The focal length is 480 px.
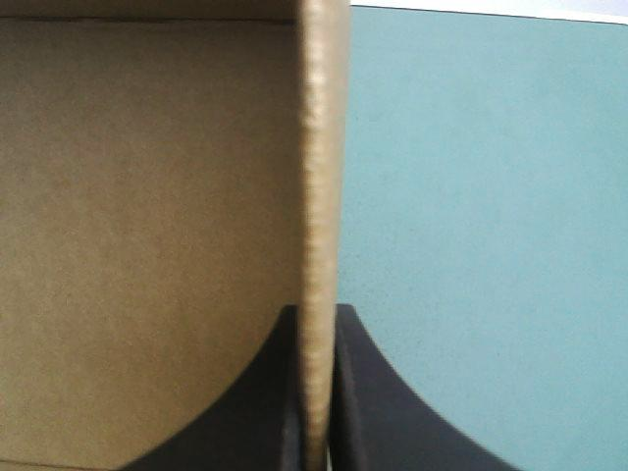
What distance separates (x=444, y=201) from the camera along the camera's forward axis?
452 mm

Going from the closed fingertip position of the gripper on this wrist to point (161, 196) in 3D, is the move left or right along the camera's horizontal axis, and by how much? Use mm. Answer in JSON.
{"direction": "left", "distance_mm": 55}

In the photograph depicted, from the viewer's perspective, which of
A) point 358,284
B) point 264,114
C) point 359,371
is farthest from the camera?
point 358,284

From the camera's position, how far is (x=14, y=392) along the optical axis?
187 millimetres

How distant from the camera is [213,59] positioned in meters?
0.17

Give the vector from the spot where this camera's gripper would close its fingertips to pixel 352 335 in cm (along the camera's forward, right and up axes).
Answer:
(-2.1, 0.7, 0.7)

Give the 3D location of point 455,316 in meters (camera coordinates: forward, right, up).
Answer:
(0.416, 0.122, -0.089)

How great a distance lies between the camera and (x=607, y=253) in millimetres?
435

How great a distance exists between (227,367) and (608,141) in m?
0.45

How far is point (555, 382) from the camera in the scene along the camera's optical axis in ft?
1.31

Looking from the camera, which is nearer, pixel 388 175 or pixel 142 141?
pixel 142 141

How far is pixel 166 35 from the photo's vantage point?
16.5 centimetres

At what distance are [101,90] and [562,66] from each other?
0.48m

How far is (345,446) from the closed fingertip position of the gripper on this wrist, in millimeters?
50

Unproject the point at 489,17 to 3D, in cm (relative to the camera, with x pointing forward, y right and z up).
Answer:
(52.4, 18.9, 21.0)

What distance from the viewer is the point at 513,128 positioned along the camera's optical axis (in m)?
0.48

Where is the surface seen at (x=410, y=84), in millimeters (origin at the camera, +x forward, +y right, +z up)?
(494, 99, 130)

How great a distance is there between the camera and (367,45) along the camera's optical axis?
20.10 inches

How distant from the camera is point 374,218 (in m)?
0.45

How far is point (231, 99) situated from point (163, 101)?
0.02 m

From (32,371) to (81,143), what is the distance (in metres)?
0.09

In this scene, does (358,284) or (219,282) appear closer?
(219,282)

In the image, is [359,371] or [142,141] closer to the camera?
[359,371]

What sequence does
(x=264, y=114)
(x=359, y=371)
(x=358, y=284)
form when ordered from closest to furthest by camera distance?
(x=359, y=371)
(x=264, y=114)
(x=358, y=284)

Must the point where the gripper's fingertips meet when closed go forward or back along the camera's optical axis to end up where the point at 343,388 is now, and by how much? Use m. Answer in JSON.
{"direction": "back", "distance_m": 0.040}

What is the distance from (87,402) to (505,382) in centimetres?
33.0

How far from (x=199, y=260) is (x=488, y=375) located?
314mm
